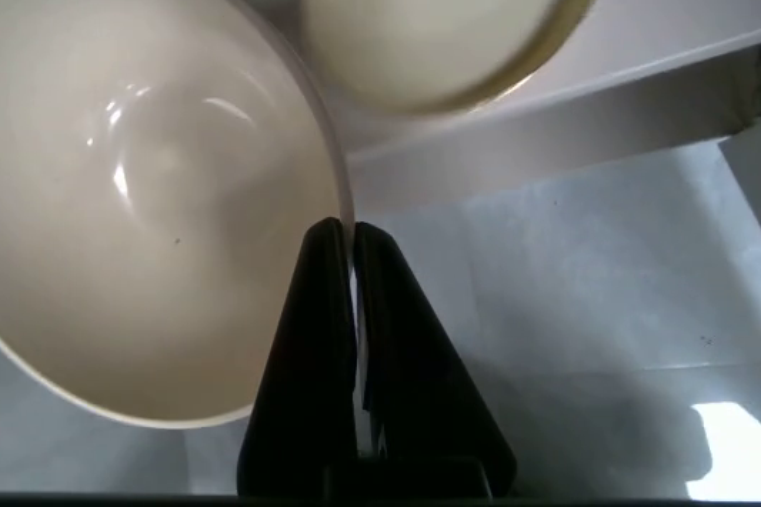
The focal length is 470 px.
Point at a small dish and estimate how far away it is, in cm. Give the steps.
Pixel: (430, 43)
Edges: (311, 54), (554, 54)
Size in the image = 554 − 311 = 243 px
True size ≈ 14.4 cm
Distance from the camera = focal length × true size ÷ size in the image = 470 × 14.4 ÷ 243 = 27.9 cm
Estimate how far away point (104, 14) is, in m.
0.159
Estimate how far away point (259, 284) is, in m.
0.187
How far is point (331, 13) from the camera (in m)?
0.304
